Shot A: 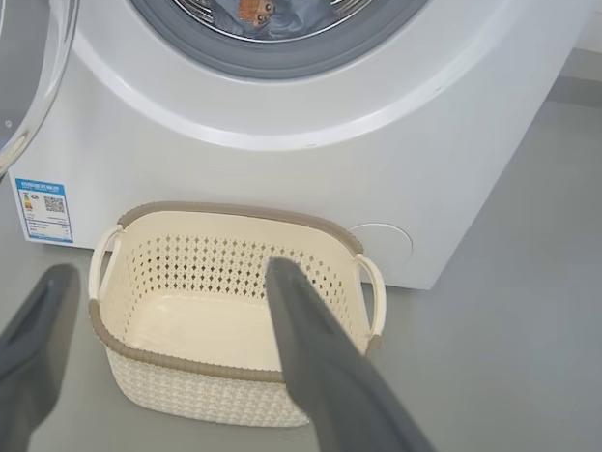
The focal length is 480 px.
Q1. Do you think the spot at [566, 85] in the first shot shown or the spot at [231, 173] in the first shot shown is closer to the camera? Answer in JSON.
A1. {"answer": "spot at [231, 173] in the first shot shown"}

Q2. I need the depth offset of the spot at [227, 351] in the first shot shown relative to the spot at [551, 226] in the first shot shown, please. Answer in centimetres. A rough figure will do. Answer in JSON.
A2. {"answer_cm": -26}

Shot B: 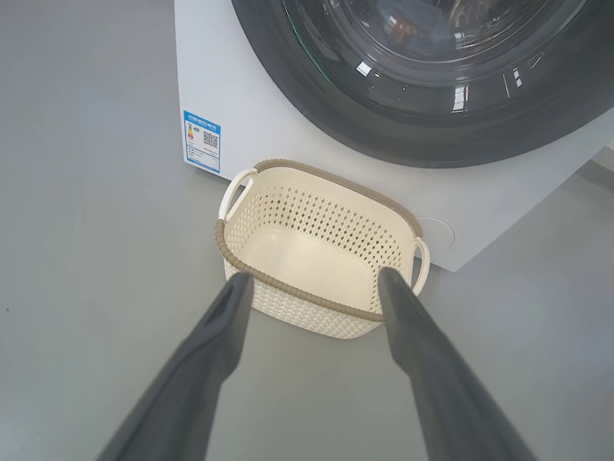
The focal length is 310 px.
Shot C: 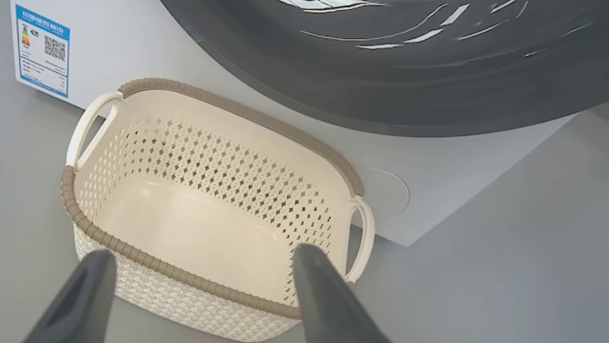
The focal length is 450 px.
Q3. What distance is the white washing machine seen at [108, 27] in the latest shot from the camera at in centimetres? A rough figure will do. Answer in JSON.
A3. {"answer_cm": 42}

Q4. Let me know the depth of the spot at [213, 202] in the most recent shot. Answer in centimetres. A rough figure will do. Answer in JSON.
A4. {"answer_cm": 54}

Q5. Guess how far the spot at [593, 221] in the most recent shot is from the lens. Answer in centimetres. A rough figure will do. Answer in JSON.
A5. {"answer_cm": 94}

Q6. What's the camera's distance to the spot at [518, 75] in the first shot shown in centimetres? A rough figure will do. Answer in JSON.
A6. {"answer_cm": 46}

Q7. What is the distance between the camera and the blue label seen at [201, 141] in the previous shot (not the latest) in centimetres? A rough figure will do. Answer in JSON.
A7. {"answer_cm": 52}

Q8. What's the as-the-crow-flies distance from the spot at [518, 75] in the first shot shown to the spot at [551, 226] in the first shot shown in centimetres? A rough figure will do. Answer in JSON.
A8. {"answer_cm": 42}

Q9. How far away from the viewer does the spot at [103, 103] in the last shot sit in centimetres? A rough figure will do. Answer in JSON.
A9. {"answer_cm": 39}

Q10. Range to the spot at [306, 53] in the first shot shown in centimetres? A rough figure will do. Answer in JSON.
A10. {"answer_cm": 46}

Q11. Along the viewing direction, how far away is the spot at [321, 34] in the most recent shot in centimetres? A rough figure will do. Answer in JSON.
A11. {"answer_cm": 39}

